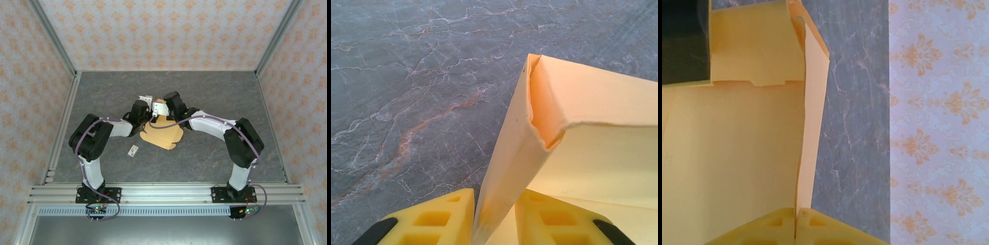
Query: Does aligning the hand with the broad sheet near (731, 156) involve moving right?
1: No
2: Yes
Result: 1
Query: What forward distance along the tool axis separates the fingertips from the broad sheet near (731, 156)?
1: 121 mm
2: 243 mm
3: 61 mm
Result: 3
